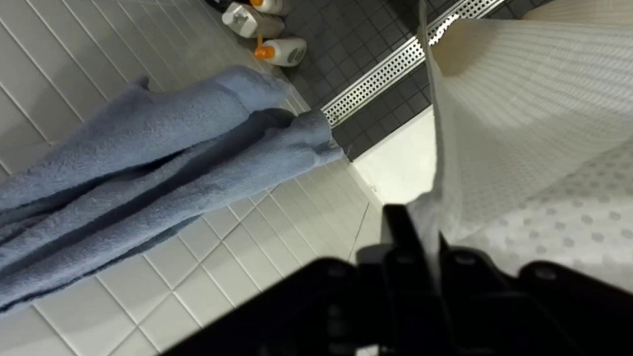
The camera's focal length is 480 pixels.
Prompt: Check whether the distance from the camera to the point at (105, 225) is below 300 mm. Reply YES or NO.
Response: NO

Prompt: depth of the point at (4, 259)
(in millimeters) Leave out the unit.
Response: 332

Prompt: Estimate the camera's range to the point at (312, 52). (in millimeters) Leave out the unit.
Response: 1468

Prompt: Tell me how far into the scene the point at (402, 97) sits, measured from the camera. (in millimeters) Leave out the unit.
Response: 1449

